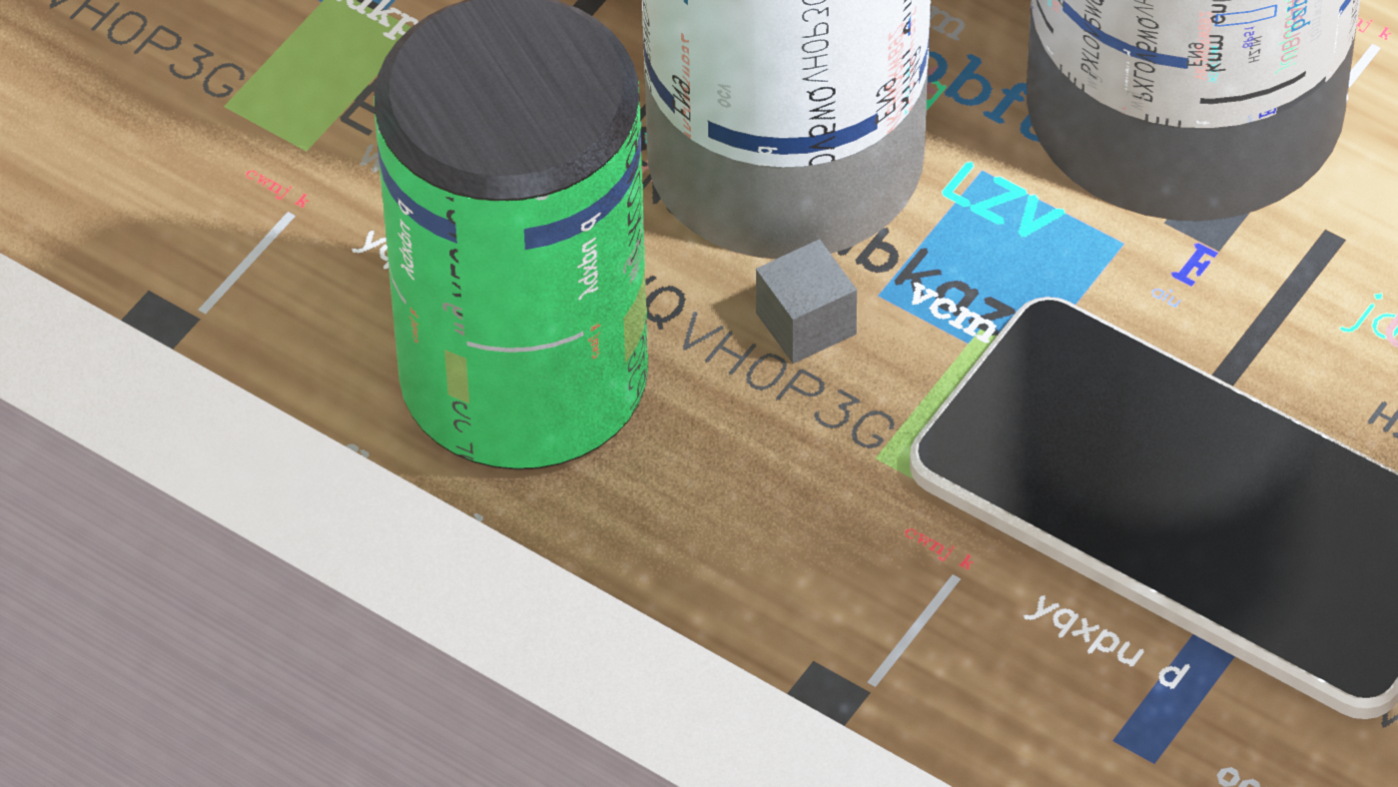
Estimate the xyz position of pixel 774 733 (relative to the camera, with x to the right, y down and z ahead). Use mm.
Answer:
(10, 45, 746)

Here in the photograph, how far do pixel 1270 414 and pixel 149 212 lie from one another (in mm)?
309

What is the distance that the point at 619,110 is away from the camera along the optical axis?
1.387 metres

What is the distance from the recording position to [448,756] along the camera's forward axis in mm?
776

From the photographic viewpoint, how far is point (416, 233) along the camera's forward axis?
55.15 inches

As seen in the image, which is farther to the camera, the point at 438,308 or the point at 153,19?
the point at 153,19

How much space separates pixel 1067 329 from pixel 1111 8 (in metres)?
0.088

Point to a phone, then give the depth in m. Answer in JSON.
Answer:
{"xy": [1179, 498], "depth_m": 1.453}

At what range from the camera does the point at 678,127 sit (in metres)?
1.487

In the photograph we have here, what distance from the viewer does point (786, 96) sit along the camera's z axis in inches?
57.33

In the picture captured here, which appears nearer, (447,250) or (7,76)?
(447,250)

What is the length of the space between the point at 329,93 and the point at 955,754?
27.4 cm

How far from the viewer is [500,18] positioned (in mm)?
1404

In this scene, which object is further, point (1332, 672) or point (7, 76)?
point (7, 76)

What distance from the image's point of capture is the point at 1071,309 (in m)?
1.491

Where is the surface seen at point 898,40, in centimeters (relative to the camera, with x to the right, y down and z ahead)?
(5.2, -9.2, 145.9)

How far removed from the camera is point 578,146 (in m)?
1.379

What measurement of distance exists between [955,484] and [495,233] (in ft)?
0.495
